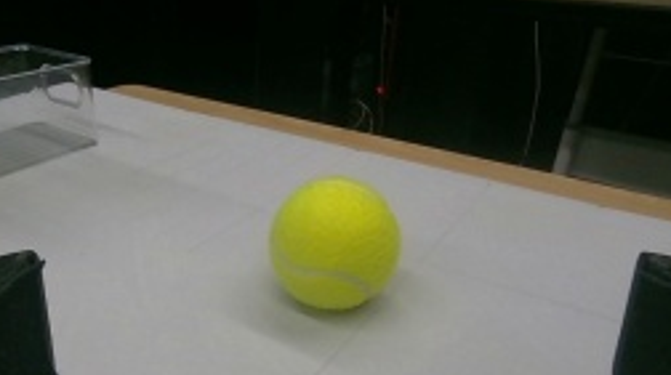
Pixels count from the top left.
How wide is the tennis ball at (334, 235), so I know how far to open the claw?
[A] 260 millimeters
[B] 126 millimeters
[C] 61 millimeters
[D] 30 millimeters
[C] 61 millimeters

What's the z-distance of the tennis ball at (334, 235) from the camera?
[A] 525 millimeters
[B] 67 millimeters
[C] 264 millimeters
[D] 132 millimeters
[C] 264 millimeters

